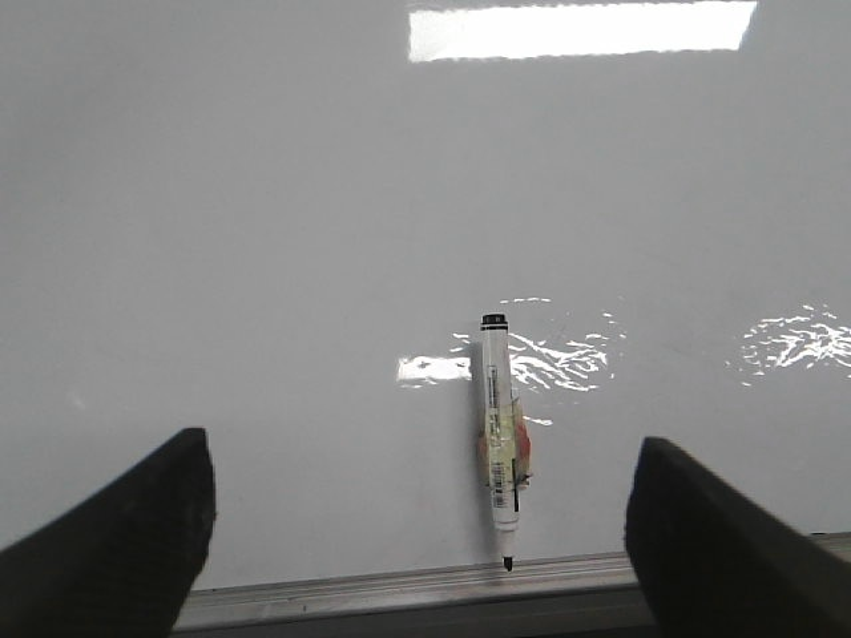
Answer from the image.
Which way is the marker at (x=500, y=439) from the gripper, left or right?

Right.

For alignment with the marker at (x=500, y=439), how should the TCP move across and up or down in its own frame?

Right: 0.044 meters, down: 0.128 meters.

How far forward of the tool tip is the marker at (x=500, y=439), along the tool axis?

0.208 meters.

